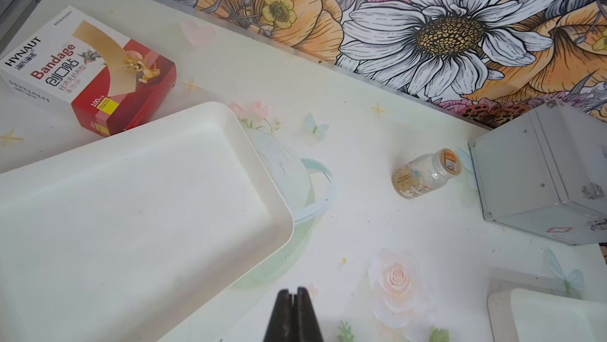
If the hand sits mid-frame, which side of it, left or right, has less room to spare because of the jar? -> Right
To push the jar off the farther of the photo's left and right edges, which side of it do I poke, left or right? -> Right
